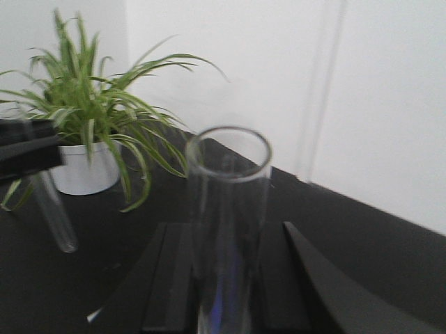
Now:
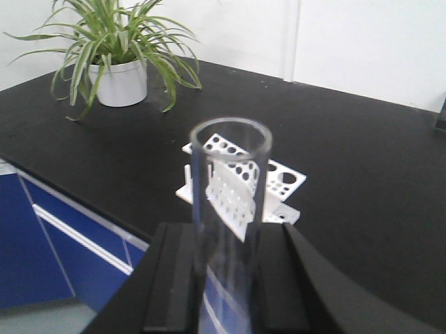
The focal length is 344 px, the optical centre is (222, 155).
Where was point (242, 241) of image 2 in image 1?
moved
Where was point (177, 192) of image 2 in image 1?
out of view
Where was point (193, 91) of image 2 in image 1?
[176, 182]
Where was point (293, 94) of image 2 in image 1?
[307, 203]
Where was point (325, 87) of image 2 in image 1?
[352, 198]
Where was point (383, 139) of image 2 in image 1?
[435, 309]
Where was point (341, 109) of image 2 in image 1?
[371, 239]
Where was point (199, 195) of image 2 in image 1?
moved
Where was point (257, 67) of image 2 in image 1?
hidden
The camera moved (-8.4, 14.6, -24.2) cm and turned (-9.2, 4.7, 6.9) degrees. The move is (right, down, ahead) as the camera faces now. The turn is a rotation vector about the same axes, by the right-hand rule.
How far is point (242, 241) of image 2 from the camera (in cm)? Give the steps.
Match in image 1: it moved, so can't triangulate
Depth by eye ~ 9.2 cm
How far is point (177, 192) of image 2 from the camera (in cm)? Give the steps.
Match in image 1: out of view, so can't triangulate
Depth by eye ~ 67.2 cm
